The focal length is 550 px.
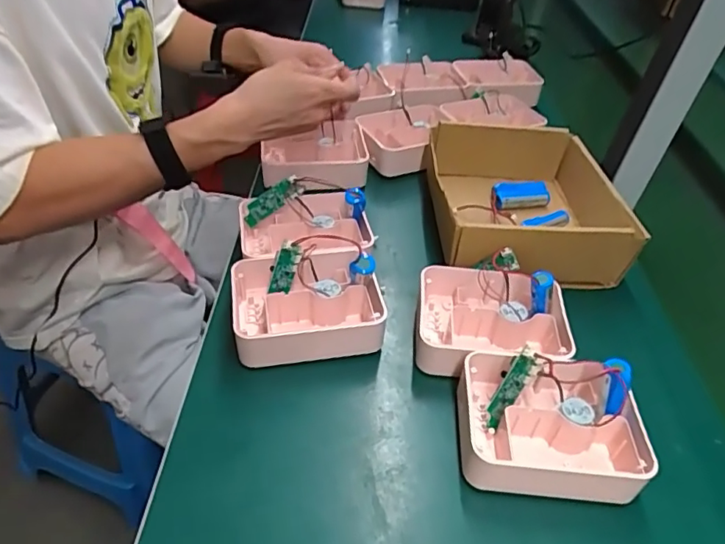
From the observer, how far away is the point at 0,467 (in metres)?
1.078

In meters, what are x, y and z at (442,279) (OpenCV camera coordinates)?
(0.075, 0.007, 0.519)

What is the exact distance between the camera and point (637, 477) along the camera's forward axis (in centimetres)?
37.1

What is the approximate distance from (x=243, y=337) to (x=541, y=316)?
252 mm

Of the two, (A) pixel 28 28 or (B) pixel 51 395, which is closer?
(A) pixel 28 28

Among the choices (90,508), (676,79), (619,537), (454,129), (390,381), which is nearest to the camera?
(619,537)

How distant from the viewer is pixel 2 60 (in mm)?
465

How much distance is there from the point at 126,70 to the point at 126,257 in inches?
9.25

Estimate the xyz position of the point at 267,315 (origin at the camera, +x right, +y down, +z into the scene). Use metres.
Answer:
(-0.084, 0.039, 0.487)

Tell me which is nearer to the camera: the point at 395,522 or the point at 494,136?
the point at 395,522

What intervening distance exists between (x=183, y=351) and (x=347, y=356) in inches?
11.27

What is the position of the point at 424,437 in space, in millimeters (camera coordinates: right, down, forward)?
(48, 128, 426)

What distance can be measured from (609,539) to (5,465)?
112.7cm

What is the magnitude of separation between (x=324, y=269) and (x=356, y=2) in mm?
826

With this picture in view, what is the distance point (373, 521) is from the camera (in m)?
0.377

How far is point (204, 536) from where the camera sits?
36.0 cm

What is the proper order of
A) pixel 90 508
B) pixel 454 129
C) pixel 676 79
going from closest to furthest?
pixel 676 79 → pixel 454 129 → pixel 90 508

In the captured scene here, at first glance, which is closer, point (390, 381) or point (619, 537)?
point (619, 537)

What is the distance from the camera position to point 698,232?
686 mm

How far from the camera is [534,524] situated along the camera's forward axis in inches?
15.08

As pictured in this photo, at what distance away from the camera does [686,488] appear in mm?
408

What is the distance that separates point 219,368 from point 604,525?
31.4 cm

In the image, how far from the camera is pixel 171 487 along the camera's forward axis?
1.255ft
